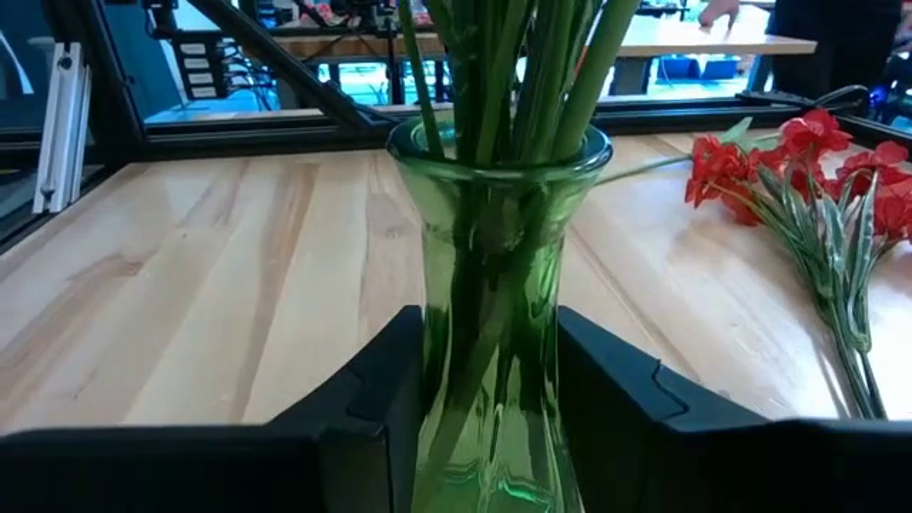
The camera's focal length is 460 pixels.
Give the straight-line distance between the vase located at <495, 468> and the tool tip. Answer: Close to 30 mm.
